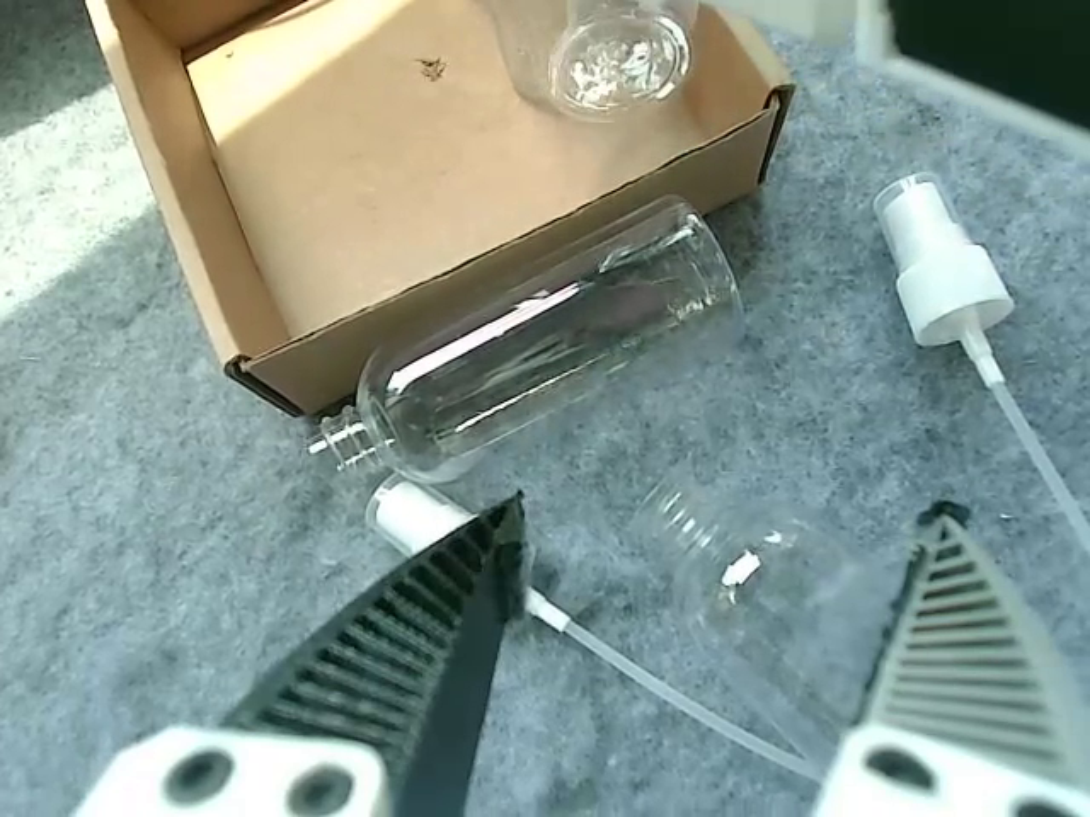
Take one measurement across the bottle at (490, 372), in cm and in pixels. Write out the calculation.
True span ≈ 10.5 cm
Endpoints: (335, 456), (720, 249)
Apparent span = sqrt((720 - 335)^2 + (456 - 249)^2) = 437 px
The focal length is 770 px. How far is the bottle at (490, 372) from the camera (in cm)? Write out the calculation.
Distance = focal length * true span / apparent span = 770 * 10.5 / 437 = 18.5 cm
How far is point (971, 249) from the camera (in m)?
0.190
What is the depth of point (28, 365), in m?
0.240
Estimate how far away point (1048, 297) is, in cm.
20.2
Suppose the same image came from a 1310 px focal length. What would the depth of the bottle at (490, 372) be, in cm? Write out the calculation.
Distance = focal length * true span / apparent span = 1310 * 10.5 / 437 = 31.5 cm
